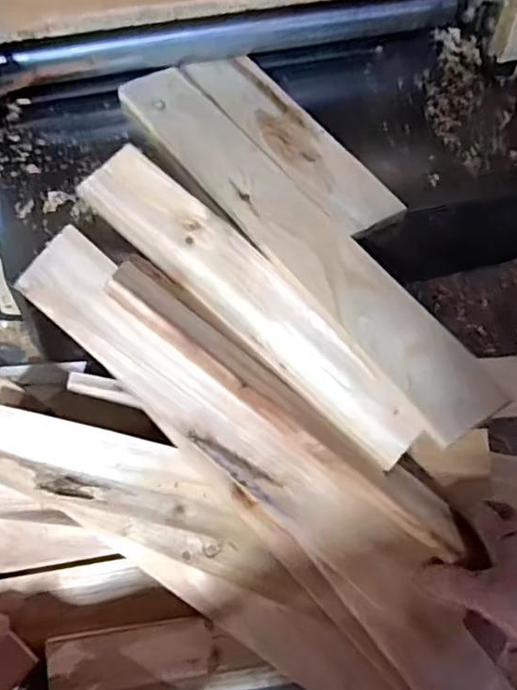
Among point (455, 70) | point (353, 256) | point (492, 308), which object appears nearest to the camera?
point (353, 256)

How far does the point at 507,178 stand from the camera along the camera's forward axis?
60.5 centimetres

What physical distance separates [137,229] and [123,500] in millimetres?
235

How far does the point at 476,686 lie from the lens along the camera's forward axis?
0.51 m

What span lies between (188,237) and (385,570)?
32.8 cm

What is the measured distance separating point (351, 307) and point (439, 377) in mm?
87

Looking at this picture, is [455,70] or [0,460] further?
[455,70]

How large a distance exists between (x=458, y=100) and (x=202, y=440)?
462mm

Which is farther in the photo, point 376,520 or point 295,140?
point 295,140

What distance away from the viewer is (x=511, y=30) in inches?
25.26

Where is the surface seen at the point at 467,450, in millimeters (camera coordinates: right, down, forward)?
(207, 105, 606)

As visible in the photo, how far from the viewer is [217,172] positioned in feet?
1.83

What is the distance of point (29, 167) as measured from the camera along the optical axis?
1.877ft

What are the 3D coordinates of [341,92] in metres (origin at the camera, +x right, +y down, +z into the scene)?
(0.090, -0.274, 0.655)

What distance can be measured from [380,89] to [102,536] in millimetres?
542

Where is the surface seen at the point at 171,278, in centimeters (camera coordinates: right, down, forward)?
(-7.3, -5.6, 50.3)

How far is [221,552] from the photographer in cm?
54.0

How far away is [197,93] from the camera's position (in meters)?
0.61

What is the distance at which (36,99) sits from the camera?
62.9 centimetres

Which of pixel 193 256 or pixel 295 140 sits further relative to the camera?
pixel 295 140

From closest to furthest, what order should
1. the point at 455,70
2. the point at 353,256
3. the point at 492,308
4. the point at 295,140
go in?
the point at 353,256 < the point at 295,140 < the point at 455,70 < the point at 492,308

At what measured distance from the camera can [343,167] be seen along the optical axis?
1.885ft
